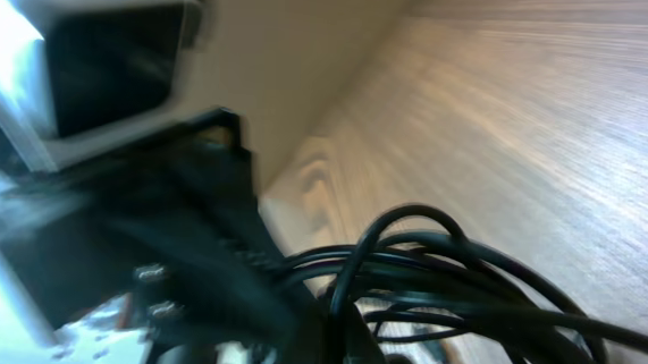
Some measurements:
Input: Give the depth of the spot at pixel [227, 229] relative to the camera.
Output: 11.8 cm
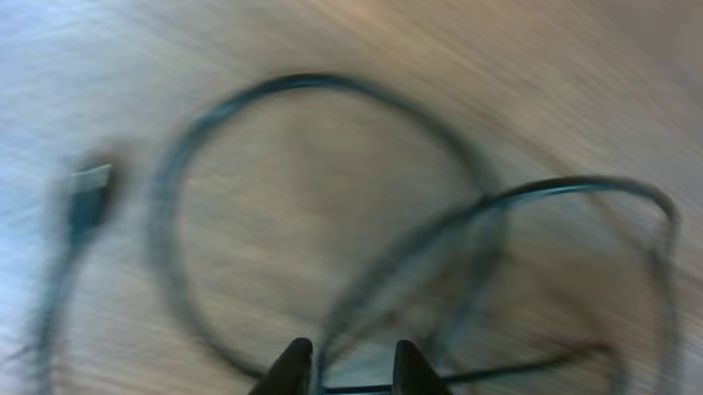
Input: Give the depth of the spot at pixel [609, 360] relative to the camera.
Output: 18.7 cm
